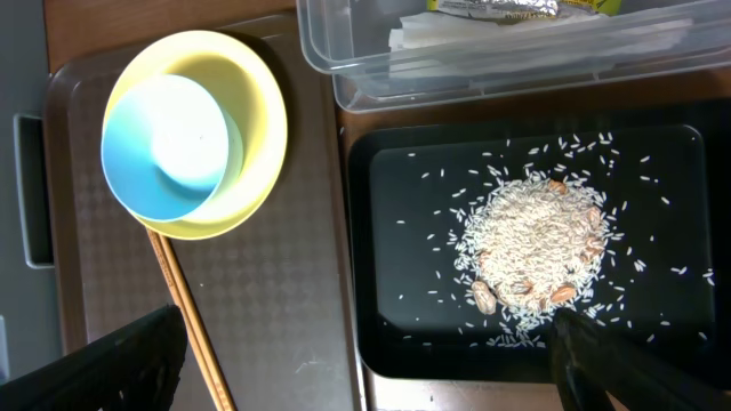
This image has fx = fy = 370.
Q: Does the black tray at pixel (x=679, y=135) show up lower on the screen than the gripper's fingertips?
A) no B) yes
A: A) no
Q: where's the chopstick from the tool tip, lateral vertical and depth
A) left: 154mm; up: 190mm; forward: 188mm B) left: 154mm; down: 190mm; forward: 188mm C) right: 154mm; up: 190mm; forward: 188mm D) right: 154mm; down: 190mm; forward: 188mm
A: B) left: 154mm; down: 190mm; forward: 188mm
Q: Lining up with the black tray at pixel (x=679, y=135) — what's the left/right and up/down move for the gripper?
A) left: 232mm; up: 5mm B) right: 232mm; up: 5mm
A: B) right: 232mm; up: 5mm
